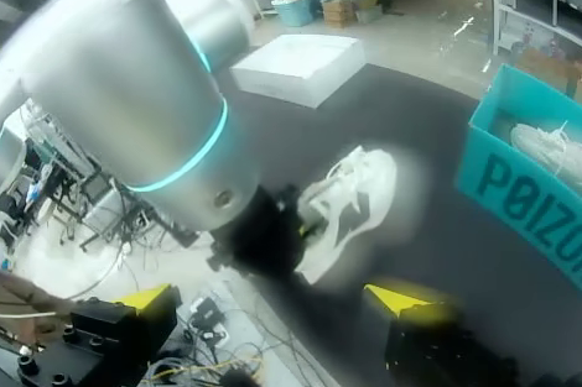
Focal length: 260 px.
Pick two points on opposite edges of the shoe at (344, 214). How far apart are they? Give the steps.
Actual span ~ 11.7 cm
Opposite edges: (316, 183), (361, 233)
Apparent span = sqrt((361 - 316)**2 + (233 - 183)**2) = 67 px
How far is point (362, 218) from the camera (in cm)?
41.9
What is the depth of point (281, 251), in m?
0.256
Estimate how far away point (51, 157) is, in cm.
159.3
